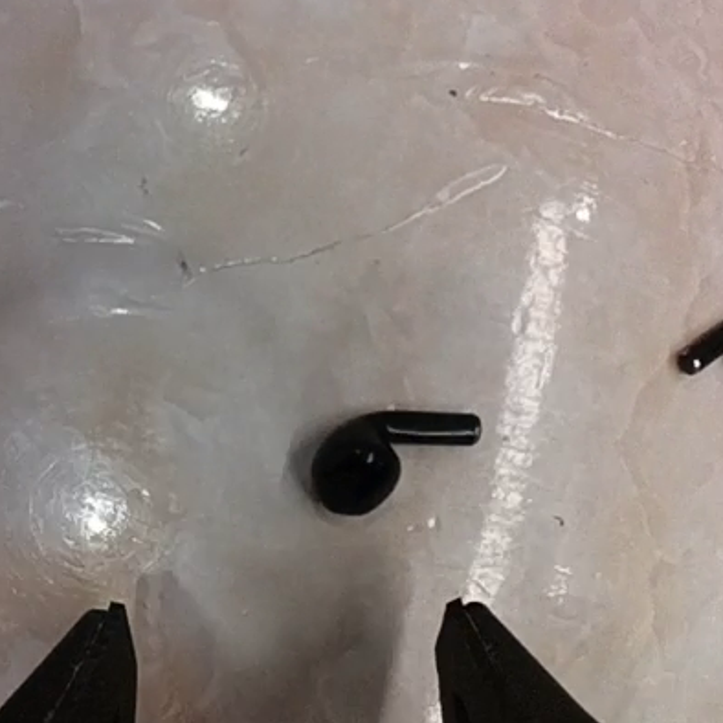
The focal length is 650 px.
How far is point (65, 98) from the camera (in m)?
0.131
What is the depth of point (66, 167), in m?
0.127
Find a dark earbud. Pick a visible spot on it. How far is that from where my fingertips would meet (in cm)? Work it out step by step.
Where the fingertips would meet: at (285, 637), depth ≈ 9.4 cm
Dark earbud: at (355, 463), depth ≈ 11.2 cm
Forward = object depth - fingertip depth = 11.2 - 9.4 = 1.8 cm
Right of the fingertips ≈ 1.2 cm
Down from the fingertips ≈ -2.5 cm
Total distance = √(forward² + right² + down²) = √(1.8² + 1.2² + (-2.5)²) = 3.3 cm
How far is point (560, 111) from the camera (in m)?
0.137
